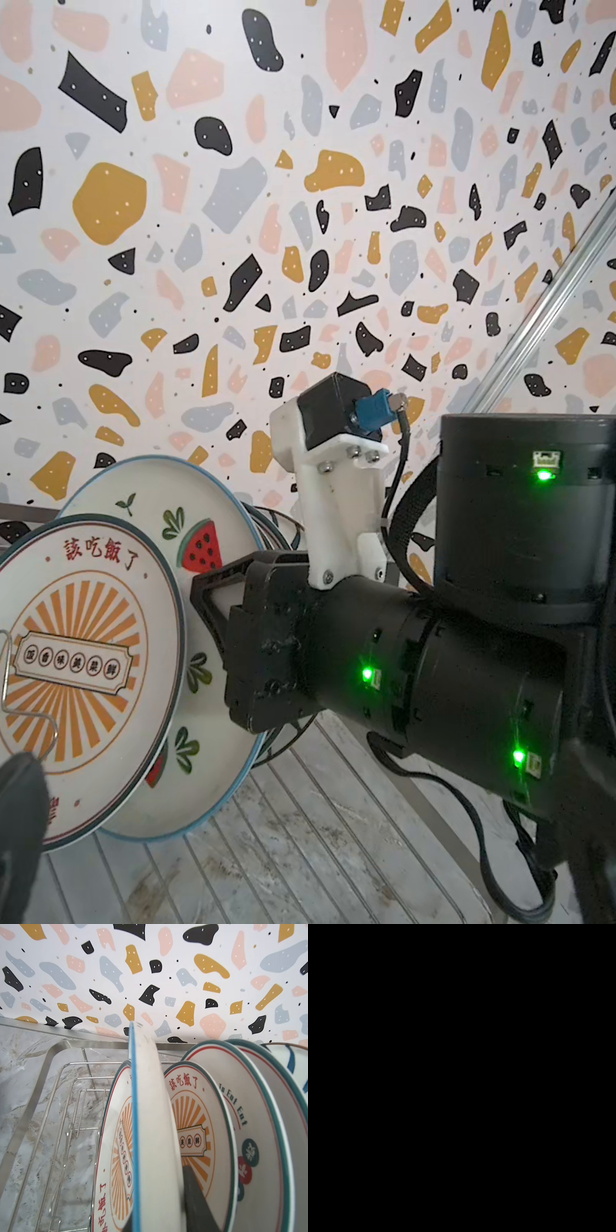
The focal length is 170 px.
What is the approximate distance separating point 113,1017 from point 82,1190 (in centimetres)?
30.9

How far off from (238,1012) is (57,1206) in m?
0.416

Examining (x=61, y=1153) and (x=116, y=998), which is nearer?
(x=61, y=1153)

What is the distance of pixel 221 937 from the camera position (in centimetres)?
25.0

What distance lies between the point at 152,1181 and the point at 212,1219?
0.027 metres

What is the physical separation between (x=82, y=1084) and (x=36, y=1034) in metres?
0.165

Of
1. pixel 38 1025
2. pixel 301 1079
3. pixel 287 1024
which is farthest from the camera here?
pixel 38 1025

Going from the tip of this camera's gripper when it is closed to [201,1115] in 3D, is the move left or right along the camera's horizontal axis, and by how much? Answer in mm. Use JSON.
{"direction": "right", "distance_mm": 30}

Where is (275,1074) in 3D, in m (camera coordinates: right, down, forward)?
(0.081, -0.002, 0.107)

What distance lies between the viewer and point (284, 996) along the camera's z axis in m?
0.291

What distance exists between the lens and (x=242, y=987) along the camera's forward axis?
295mm

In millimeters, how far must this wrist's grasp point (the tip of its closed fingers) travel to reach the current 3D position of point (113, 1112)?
154

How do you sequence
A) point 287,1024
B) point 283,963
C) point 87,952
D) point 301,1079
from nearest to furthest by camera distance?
point 301,1079, point 283,963, point 87,952, point 287,1024

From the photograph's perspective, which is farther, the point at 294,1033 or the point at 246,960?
the point at 294,1033

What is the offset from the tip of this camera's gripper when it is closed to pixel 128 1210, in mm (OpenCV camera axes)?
(-31, 60, 62)

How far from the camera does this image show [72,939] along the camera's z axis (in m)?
0.292

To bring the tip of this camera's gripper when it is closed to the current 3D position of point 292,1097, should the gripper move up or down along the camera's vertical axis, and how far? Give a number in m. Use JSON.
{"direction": "up", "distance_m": 0.039}

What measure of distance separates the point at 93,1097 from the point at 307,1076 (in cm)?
30.8

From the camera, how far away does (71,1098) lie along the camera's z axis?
322 mm

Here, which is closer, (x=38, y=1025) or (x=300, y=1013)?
(x=300, y=1013)

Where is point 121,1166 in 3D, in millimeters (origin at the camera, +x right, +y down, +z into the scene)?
(-34, 88, 189)

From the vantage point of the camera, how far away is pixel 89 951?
0.301 meters

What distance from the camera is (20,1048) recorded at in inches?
14.75

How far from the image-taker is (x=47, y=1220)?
9.04 inches

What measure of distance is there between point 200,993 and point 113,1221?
342 mm

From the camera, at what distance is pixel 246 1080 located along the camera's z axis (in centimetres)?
10.9

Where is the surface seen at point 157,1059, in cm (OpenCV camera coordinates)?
(0.2, -0.8, 8.5)
